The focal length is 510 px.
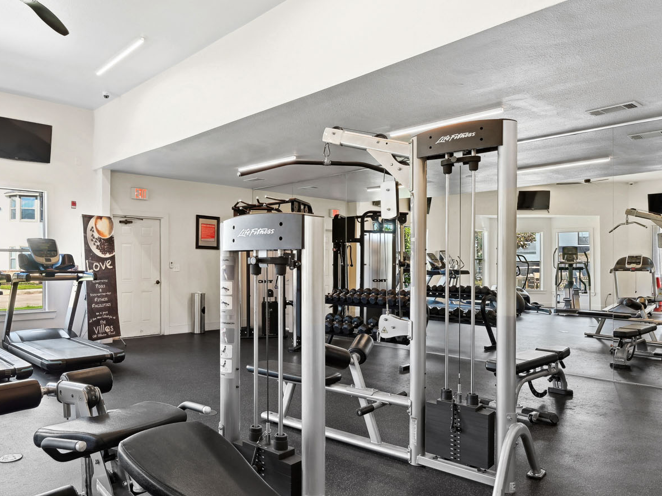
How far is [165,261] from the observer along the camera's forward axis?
817cm

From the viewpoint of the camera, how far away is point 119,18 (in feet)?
15.1

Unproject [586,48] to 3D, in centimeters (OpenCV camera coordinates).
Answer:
(161, -128, 359)

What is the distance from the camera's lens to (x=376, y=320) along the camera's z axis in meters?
6.57

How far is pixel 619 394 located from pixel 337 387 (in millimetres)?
2903

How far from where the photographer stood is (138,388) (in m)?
4.69

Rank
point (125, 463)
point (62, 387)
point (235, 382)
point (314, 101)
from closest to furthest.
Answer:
point (125, 463) → point (62, 387) → point (235, 382) → point (314, 101)

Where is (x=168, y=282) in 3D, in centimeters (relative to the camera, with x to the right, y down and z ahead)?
(-273, 58, 823)

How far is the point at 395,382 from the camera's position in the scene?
5264 mm

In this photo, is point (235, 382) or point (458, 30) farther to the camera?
point (458, 30)

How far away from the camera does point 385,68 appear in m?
3.76

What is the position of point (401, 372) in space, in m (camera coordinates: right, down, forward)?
(0.72, 1.35, 5.71)

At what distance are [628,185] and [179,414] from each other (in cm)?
503

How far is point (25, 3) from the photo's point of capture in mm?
3770

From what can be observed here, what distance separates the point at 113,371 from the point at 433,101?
4317 millimetres

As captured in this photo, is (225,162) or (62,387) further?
(225,162)

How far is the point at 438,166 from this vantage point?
21.0 feet

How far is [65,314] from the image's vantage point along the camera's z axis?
7.00m

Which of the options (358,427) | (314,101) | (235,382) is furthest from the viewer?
(314,101)

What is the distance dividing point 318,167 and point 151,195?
9.18 ft

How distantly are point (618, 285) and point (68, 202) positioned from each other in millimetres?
6857

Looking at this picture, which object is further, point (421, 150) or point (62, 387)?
point (421, 150)

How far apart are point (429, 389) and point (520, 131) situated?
8.98ft
